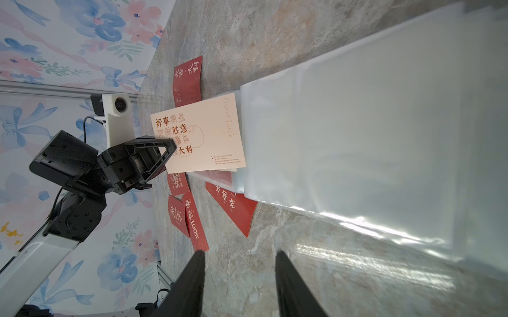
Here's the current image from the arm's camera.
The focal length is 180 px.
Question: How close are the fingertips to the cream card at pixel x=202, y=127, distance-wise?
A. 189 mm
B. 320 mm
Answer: A

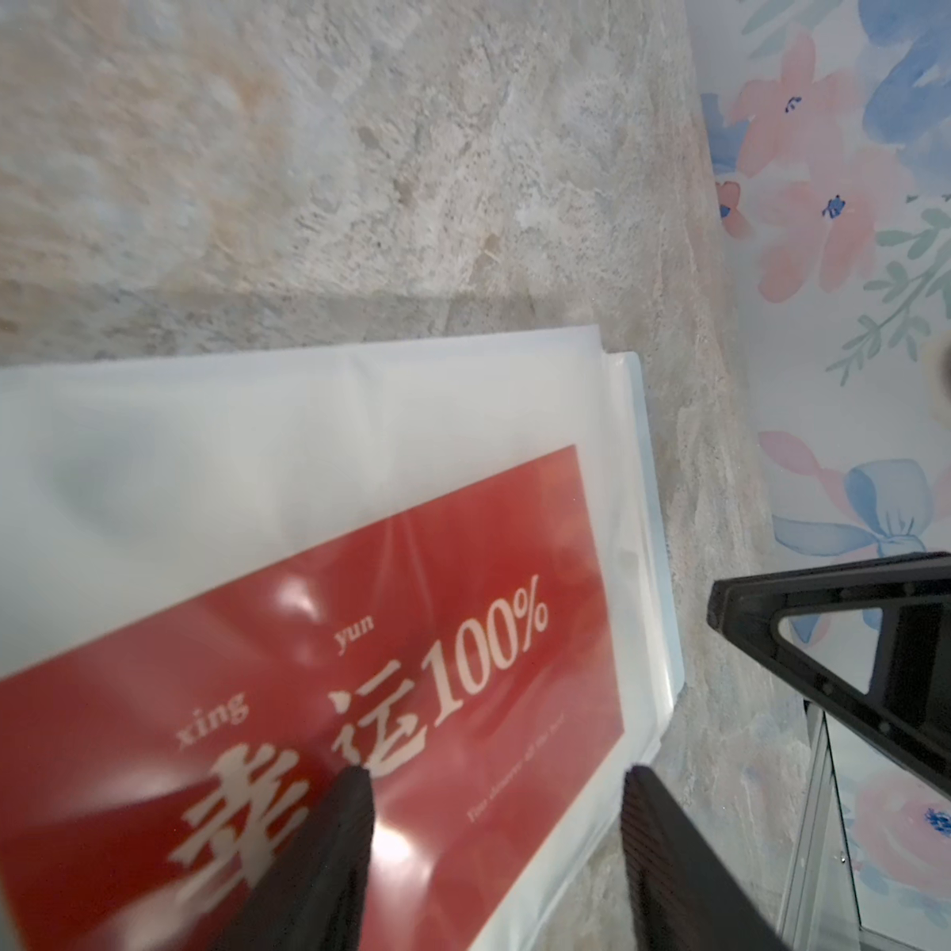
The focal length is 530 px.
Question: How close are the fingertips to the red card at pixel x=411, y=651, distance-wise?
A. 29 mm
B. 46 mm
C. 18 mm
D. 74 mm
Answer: A

